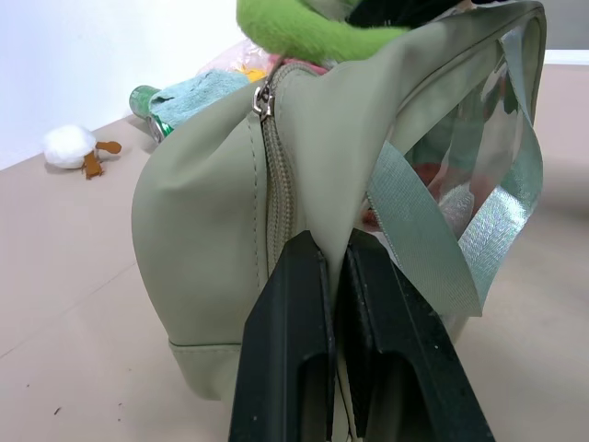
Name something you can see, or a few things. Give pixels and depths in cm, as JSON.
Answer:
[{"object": "zipper slider", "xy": [264, 99], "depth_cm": 10.7}]

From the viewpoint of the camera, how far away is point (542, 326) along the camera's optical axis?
206 mm

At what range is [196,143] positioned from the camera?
109 mm

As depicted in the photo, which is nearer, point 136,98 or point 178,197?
point 178,197

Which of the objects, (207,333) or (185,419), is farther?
(185,419)

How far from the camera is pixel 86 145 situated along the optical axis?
0.441m

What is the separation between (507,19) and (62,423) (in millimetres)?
295

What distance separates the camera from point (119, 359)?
0.225 m

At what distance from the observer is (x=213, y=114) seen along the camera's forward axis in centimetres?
11.5

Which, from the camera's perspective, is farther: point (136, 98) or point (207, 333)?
point (136, 98)

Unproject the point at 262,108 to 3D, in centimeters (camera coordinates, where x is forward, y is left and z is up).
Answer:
(10.7, 0.9, 3.3)

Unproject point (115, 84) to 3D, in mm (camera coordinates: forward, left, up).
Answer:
(587, 291, 223)

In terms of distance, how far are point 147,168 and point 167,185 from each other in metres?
0.013

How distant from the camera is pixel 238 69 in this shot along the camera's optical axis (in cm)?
49.6

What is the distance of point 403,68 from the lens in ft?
0.346

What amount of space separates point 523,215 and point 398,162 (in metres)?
0.134

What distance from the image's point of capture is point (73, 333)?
0.808ft
